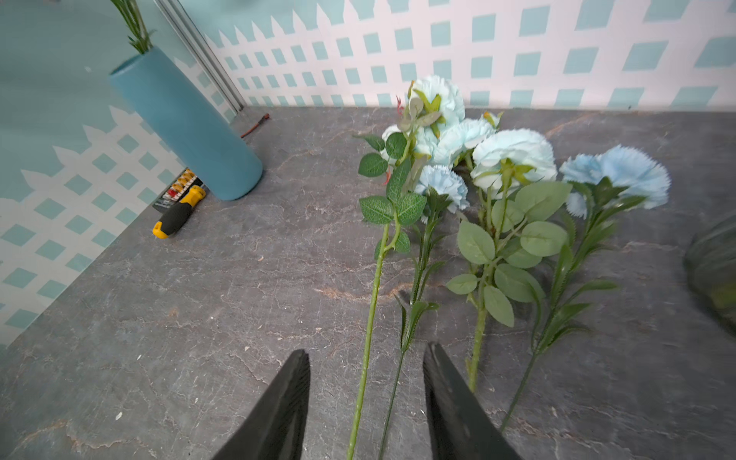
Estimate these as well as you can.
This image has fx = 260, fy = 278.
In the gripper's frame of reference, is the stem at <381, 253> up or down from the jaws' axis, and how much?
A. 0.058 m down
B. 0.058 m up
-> A
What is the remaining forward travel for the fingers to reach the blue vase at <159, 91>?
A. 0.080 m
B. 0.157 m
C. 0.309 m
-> C
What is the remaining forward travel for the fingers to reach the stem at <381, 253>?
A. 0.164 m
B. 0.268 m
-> A
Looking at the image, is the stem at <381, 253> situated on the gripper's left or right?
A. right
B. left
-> A
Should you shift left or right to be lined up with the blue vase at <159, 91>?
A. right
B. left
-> B
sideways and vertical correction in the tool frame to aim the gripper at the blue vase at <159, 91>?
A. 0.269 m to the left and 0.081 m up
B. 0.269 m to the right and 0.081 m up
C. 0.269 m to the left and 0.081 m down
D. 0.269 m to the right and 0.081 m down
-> A
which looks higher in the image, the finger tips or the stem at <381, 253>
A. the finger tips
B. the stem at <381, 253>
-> B
